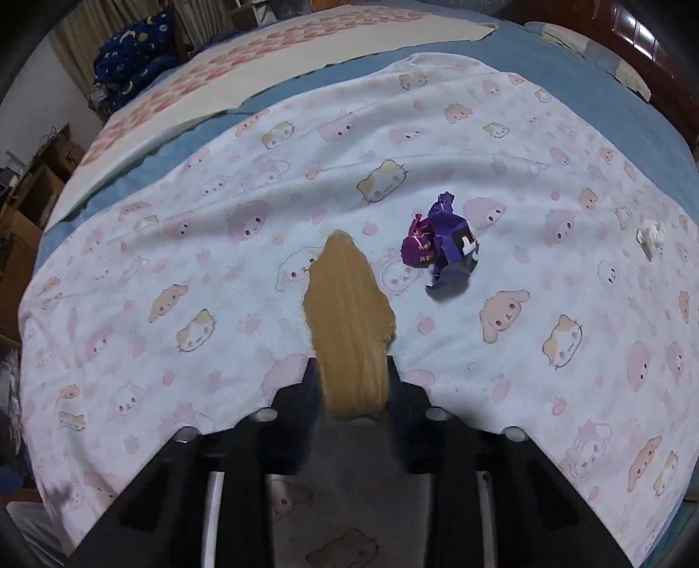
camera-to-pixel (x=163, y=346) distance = 14 cm
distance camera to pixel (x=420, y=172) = 16 cm
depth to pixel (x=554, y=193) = 15 cm
